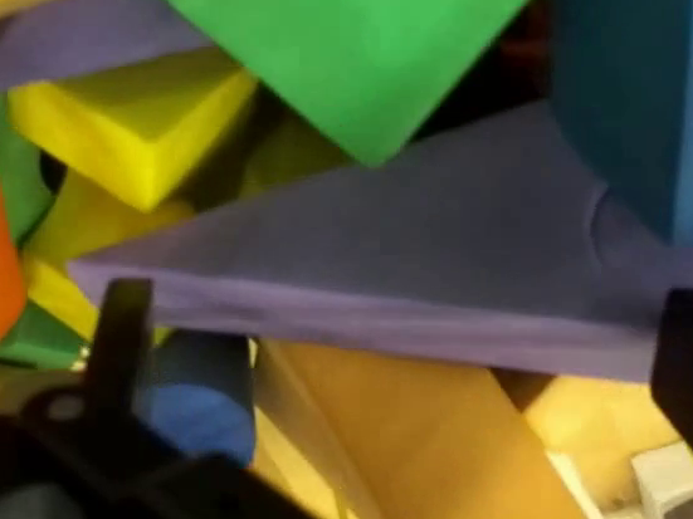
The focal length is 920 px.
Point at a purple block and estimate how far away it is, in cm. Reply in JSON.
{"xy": [465, 256], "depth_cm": 16.7}
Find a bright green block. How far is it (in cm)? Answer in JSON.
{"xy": [40, 344], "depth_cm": 23.7}
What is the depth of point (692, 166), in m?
0.13
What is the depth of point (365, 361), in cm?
20.0
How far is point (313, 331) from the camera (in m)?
0.19
